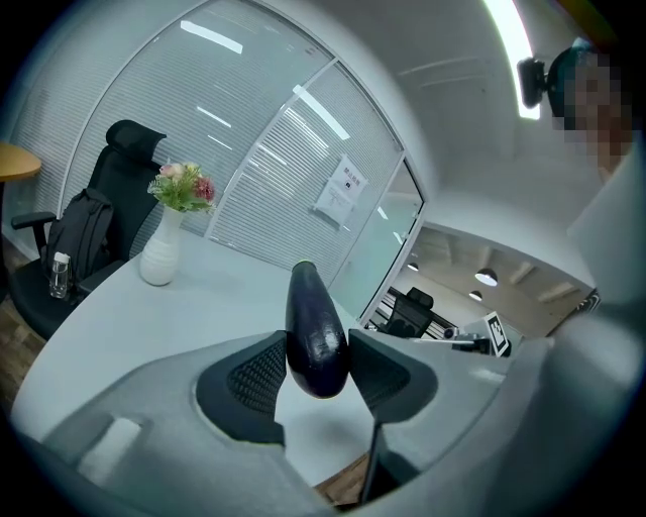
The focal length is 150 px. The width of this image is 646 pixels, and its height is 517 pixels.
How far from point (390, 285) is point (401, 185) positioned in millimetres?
1317

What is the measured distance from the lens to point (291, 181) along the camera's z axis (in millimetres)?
908

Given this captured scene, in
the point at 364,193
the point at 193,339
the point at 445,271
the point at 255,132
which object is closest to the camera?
the point at 193,339

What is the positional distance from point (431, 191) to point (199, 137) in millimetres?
2615

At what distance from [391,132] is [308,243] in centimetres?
135.9

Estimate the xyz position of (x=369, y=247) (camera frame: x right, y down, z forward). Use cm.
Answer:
(53.1, -10.7, 165.2)

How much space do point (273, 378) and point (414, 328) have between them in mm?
1995

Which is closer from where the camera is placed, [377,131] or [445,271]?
[377,131]

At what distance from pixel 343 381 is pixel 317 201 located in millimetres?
1082

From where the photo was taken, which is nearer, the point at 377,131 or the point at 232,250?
the point at 232,250

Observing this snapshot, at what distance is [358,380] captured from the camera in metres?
0.081

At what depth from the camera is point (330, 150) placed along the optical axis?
959 mm

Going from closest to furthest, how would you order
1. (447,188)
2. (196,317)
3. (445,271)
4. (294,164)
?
(196,317)
(294,164)
(447,188)
(445,271)

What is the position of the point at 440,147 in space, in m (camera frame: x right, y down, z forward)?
(1.792, -1.664, 1.662)

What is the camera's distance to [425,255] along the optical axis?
15.113ft

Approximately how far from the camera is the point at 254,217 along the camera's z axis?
87.1 centimetres

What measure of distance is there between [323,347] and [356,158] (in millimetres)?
1349

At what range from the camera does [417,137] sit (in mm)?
1350

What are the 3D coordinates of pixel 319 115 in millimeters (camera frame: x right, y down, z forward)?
(-19, -973, 819)

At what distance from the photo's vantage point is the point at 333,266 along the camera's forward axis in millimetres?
1364

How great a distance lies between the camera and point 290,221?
39.49 inches

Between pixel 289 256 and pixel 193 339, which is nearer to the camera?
pixel 193 339

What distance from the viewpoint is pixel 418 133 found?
134.0cm
